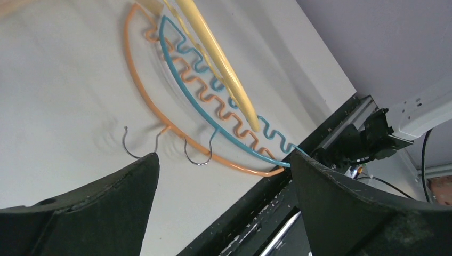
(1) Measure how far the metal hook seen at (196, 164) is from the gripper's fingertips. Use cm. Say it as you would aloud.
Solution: Twenty-two centimetres.
